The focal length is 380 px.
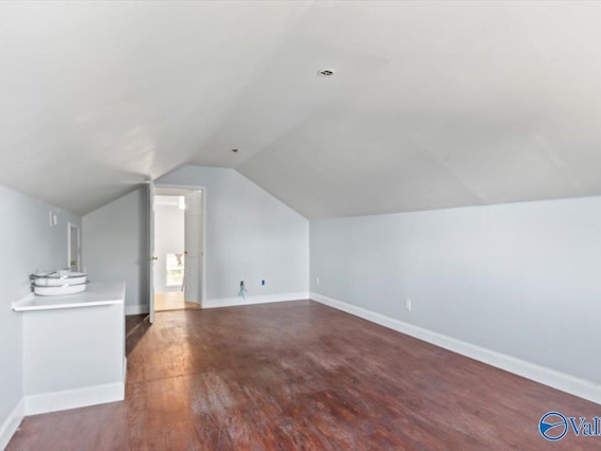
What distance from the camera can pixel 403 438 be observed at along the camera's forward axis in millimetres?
2334

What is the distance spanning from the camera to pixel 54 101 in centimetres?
144

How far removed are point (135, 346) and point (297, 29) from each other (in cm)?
376

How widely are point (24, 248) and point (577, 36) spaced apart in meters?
3.60

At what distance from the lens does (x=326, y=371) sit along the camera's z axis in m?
3.49

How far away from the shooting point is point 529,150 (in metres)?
2.72

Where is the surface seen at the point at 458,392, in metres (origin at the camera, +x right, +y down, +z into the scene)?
(1.26, 1.33, 2.99)

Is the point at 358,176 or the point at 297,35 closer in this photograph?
the point at 297,35

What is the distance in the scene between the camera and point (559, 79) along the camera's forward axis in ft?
6.70

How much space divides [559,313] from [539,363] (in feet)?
1.56

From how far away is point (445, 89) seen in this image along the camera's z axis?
2480 millimetres

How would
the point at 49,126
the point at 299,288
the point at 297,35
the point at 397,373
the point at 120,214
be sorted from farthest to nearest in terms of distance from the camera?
1. the point at 299,288
2. the point at 120,214
3. the point at 397,373
4. the point at 297,35
5. the point at 49,126

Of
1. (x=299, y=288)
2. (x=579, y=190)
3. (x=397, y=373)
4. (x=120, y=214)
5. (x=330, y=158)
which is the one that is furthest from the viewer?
(x=299, y=288)

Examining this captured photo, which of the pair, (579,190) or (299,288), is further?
(299,288)

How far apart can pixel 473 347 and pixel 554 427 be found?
4.38 feet

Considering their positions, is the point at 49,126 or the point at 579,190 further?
the point at 579,190

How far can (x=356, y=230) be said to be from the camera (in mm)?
5719

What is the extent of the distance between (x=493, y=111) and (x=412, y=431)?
216cm

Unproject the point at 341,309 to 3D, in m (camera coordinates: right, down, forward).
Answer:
(0.66, 1.35, 6.08)

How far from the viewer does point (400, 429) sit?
2.45m

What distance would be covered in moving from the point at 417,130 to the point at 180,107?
186 centimetres

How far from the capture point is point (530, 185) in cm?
305

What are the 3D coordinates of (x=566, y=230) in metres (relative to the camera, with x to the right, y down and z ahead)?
(2.15, 0.04, 3.01)
